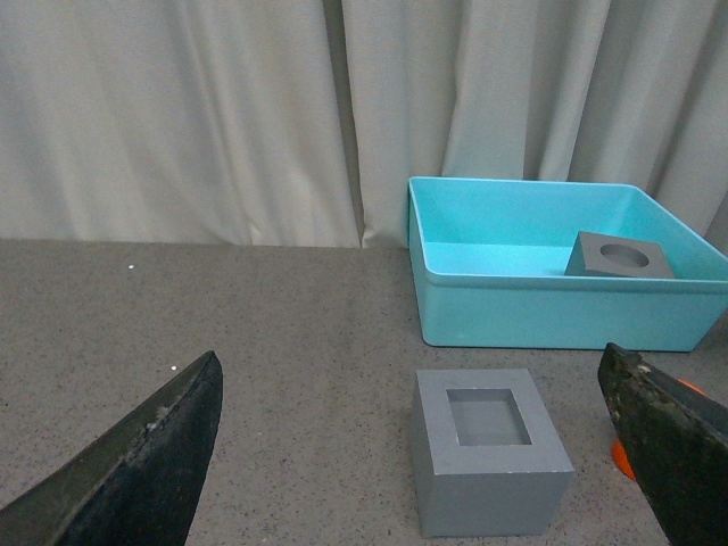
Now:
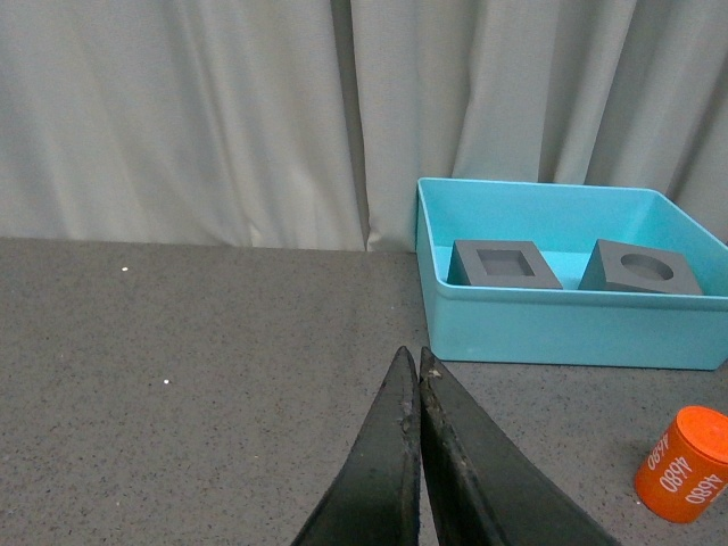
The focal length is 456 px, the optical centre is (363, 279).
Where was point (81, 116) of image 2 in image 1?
[90, 122]
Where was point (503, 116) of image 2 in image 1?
[488, 117]
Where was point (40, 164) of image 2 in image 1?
[50, 168]
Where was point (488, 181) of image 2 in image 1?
[476, 179]
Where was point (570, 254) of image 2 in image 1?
[554, 248]
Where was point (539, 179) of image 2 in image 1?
[524, 176]
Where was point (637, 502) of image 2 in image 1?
[614, 468]
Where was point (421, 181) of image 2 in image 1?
[412, 180]
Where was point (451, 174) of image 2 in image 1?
[440, 173]
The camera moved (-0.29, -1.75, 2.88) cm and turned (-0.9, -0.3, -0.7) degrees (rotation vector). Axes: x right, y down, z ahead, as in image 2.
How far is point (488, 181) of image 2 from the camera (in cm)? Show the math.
In image 1: (476, 179)
Lens distortion: small
Without the rotation = (476, 179) rotated by (0.9, 0.3, 0.7) degrees = (480, 173)
Shift in x = 480 − 488 = -8 px, too small to triangulate
Depth ≈ 58.6 cm
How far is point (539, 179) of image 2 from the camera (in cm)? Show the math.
In image 1: (524, 176)
Lens distortion: small
Without the rotation = (524, 176) rotated by (0.9, 0.3, 0.7) degrees = (529, 170)
Shift in x = 529 − 539 = -10 px
Pixels from centre = 529 − 363 = 166 px
Depth = (focal length × move right − pixels from centre × move ahead) ÷ shift = (456 × (-0.29) − 166 × 2.88) ÷ (-10) = (-132.24 − 478.08) ÷ (-10) = -610.32 ÷ (-10) = 61.0 cm
